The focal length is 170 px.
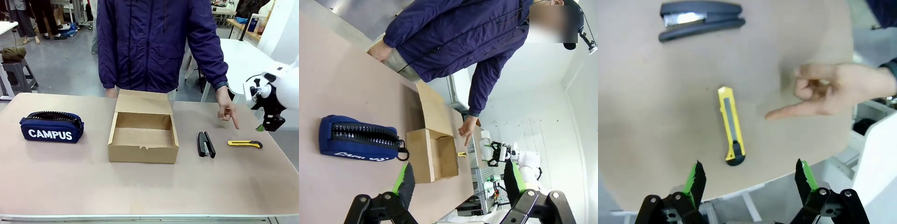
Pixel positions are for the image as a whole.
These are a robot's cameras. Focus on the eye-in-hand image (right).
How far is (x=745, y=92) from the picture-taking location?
0.28m

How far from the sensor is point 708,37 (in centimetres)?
23.0

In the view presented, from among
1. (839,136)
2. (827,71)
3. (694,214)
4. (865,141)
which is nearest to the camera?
(694,214)

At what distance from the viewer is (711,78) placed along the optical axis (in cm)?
25.2

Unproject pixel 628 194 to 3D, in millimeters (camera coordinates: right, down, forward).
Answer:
(-242, 160, 259)

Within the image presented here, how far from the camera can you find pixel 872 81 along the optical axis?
17.6 cm

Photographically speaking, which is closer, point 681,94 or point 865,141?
point 681,94

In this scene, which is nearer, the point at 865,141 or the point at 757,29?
the point at 757,29

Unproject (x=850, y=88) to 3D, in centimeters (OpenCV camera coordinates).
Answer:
(12.9, -3.5, 18.4)

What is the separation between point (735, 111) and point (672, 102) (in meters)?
0.10

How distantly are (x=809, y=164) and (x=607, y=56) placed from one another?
46.6cm

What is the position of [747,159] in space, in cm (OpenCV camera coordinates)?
(-0.1, 8.4, 31.9)

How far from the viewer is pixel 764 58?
0.27m

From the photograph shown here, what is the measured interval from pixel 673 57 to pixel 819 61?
10.38 inches

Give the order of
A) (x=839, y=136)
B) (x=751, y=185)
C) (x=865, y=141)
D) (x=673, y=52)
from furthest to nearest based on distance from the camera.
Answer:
(x=865, y=141) → (x=839, y=136) → (x=751, y=185) → (x=673, y=52)

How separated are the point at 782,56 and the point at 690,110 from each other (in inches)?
6.99

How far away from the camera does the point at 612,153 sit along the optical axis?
8.97 inches

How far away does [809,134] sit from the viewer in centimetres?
35.1

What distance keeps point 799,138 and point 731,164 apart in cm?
14.9

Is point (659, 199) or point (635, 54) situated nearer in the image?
point (659, 199)

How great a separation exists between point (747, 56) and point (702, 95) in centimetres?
9.4

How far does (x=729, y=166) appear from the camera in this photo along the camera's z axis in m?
0.31

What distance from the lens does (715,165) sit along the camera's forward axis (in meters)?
0.30
